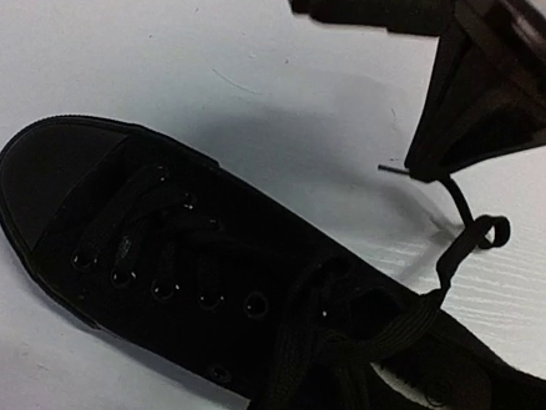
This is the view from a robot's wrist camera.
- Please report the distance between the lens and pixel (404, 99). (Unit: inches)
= 10.2
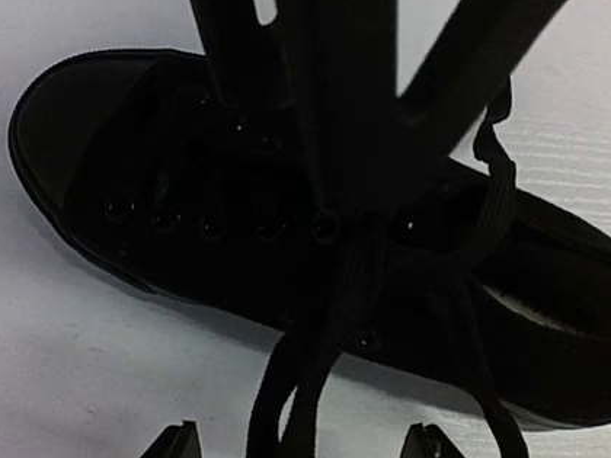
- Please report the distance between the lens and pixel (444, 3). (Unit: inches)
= 8.6
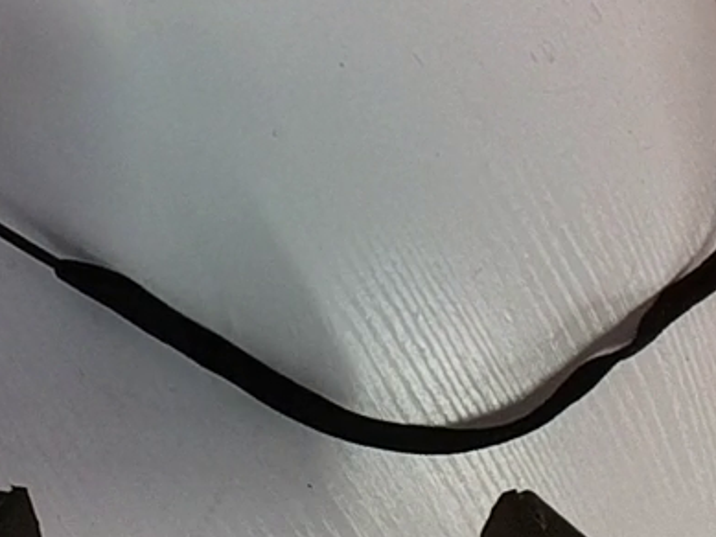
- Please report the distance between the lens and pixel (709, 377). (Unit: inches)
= 7.0
